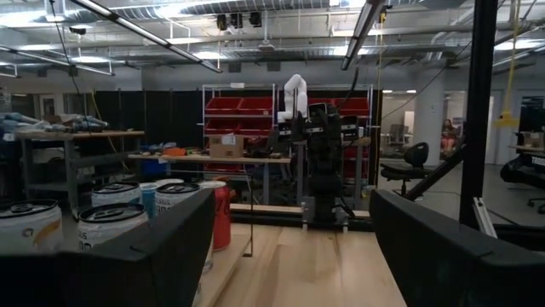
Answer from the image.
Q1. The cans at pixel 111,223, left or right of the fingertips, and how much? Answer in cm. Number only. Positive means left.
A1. 14.8

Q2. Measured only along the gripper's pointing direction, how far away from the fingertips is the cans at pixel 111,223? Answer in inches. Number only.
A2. 4.0

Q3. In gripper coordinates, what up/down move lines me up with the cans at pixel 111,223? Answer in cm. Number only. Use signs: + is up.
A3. -7.7

